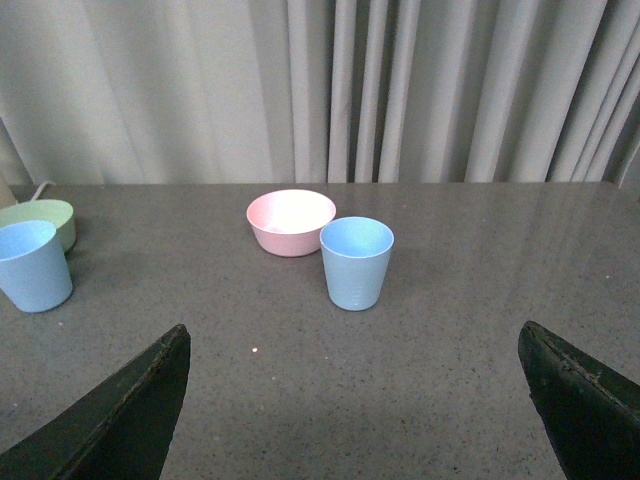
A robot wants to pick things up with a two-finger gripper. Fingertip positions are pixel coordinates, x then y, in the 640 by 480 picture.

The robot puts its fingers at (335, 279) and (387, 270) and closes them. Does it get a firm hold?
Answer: No

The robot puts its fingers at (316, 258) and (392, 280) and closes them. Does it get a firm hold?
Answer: Yes

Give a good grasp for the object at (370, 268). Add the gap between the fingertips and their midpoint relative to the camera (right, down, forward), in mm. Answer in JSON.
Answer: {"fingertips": [[313, 268], [392, 281]], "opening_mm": 82, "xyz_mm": [33, 31, 408]}

